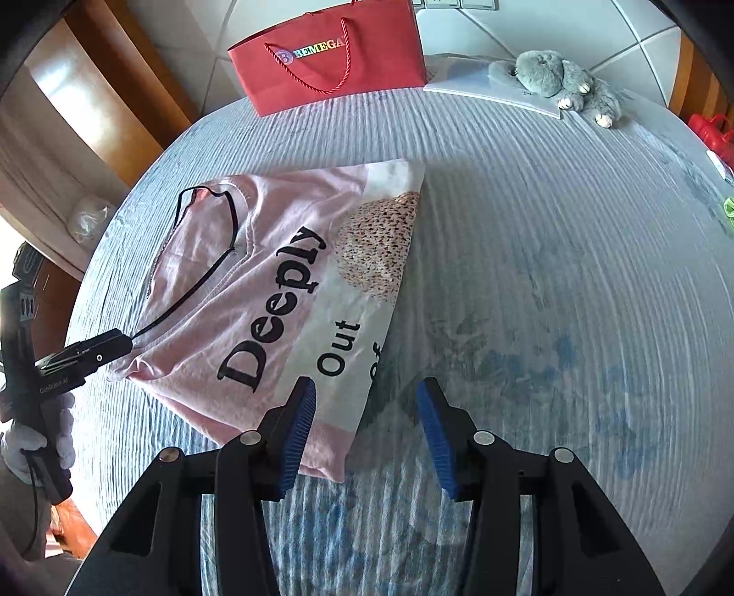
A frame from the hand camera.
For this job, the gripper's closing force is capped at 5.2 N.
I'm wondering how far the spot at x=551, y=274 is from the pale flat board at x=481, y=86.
Best guess: 285 millimetres.

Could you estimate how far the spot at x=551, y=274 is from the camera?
The camera is 156 millimetres from the spot at x=551, y=274.

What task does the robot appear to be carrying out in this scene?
It seems to be handling or folding a piece of clothing laid on a covered surface.

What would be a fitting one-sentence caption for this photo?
Black gripper jaws reach toward a pink and white garment on a blue-grey cloth, with a red gift bag and a grey plush toy behind.

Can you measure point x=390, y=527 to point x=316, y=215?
Just about 207 millimetres.

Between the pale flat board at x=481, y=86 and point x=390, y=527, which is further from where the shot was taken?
The pale flat board at x=481, y=86 is more distant.

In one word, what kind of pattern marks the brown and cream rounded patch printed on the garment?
Speckled

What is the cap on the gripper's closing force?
5.2 N

